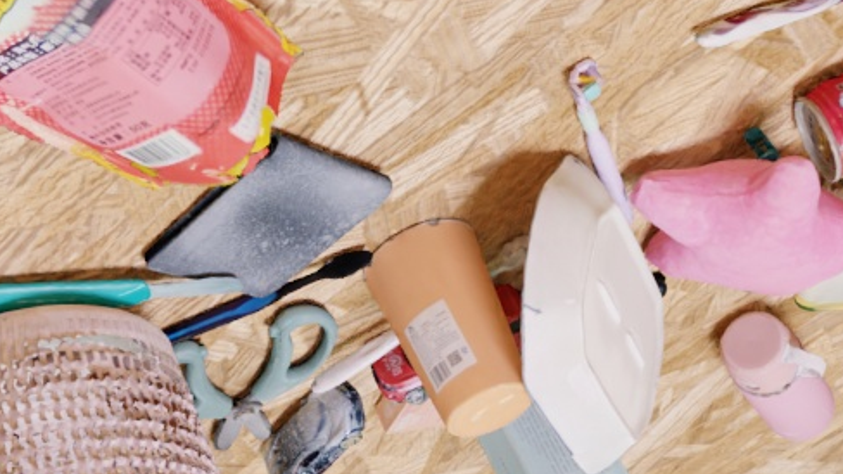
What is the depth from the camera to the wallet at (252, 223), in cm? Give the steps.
Opposite edges: (147, 265), (389, 178)
Physical size parallel to the image plane ~ 14.8 cm
Size in the image = sqrt((389 - 147)**2 + (265 - 178)**2) = 257 px
Focal length ~ 1590 px
Depth = focal length * physical size / size in the image = 1590 * 14.8 / 257 = 91.6 cm
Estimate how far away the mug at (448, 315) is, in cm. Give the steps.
Opposite edges: (406, 227), (515, 419)
Physical size parallel to the image plane ~ 13.9 cm
Size in the image = sqrt((515 - 406)**2 + (419 - 227)**2) = 221 px
Depth = focal length * physical size / size in the image = 1590 * 13.9 / 221 = 100.0 cm
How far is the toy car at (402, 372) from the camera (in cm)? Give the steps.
Opposite edges: (380, 394), (521, 304)
Physical size parallel to the image plane ~ 11.5 cm
Size in the image = sqrt((521 - 380)**2 + (394 - 304)**2) = 167 px
Depth = focal length * physical size / size in the image = 1590 * 11.5 / 167 = 109.5 cm
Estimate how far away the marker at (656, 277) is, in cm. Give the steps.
Opposite edges: (517, 285), (667, 286)
Physical size parallel to the image plane ~ 10.8 cm
Size in the image = sqrt((667 - 517)**2 + (286 - 285)**2) = 150 px
Depth = focal length * physical size / size in the image = 1590 * 10.8 / 150 = 114.5 cm
